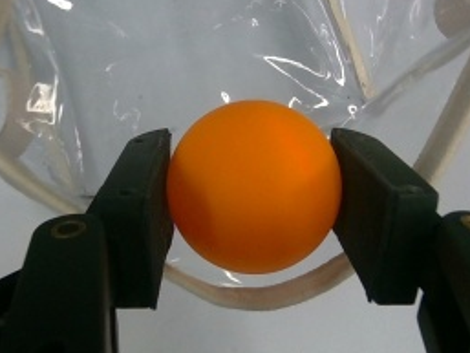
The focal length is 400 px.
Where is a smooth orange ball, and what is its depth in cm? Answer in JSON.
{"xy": [253, 178], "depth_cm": 8.8}
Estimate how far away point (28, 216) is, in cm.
31.2
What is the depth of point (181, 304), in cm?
30.6
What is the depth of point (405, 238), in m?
0.08
